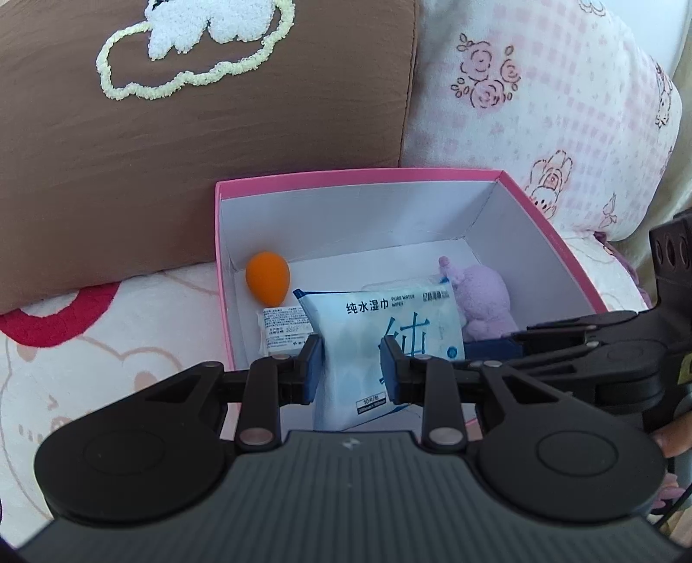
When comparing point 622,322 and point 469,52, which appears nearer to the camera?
point 622,322

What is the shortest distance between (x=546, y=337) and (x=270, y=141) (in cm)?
24.2

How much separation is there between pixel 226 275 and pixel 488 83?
0.969 feet

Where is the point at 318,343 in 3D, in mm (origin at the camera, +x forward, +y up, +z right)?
(141, -34, -13)

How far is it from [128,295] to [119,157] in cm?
13.6

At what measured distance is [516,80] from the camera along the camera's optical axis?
25.7 centimetres

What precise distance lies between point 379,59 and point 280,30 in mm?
84

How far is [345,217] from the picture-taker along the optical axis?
29.4cm

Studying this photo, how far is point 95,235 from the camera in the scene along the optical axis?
0.213m

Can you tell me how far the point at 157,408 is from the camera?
0.206ft

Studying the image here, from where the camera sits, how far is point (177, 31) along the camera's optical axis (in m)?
0.159

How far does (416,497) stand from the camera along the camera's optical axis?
44mm

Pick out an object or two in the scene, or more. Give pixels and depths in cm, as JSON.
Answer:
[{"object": "small white labelled sachet", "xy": [283, 331], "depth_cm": 25.1}]

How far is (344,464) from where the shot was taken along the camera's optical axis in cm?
5.2

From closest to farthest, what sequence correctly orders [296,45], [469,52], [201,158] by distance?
[296,45] < [201,158] < [469,52]

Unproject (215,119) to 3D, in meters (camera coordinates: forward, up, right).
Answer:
(0.201, 0.106, -0.096)

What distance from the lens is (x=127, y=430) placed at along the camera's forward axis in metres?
0.053

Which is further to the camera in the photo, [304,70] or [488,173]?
[488,173]
